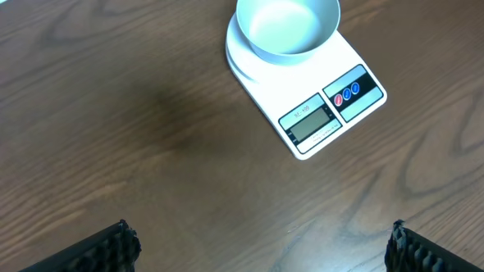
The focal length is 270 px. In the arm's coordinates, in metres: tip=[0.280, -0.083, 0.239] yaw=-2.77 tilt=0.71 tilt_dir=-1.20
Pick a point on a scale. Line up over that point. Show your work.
Scale: at (316, 95)
Spot straight below the gripper: (263, 223)
Offset right in the image ~ 0.067 m
Offset up in the image ~ 0.163 m
Image right, in the arm's axes = (cos(yaw), sin(yaw)) = (cos(-2.77), sin(-2.77)) = (-0.932, -0.363)
Image up, in the arm's axes = (-sin(yaw), cos(yaw)) = (0.363, -0.932)
Move = offset right * image right + offset up * image up = 0.067 * (-0.932, -0.363) + 0.163 * (0.363, -0.932) = (-0.003, -0.176) m
Target = tip + move = (0.280, -0.083) + (-0.003, -0.176) = (0.277, -0.259) m
Distance to move = sqrt((-0.003)**2 + (-0.176)**2) = 0.176 m
Lined up before the move (within 0.02 m)? 0.176 >= 0.02, so no
